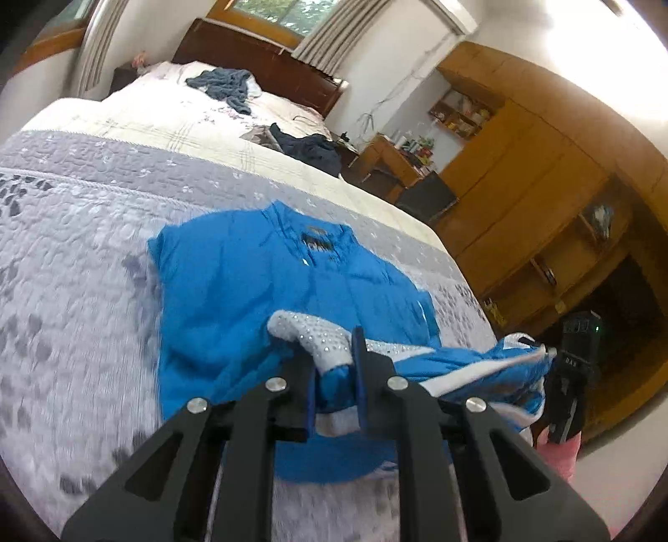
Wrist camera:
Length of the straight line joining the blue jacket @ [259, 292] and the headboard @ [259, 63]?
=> 2.60m
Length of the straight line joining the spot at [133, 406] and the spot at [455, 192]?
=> 2.22m
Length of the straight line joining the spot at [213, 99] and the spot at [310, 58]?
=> 1.15m
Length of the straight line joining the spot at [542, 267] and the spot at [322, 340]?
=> 1.90m
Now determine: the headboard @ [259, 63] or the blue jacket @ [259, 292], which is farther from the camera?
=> the headboard
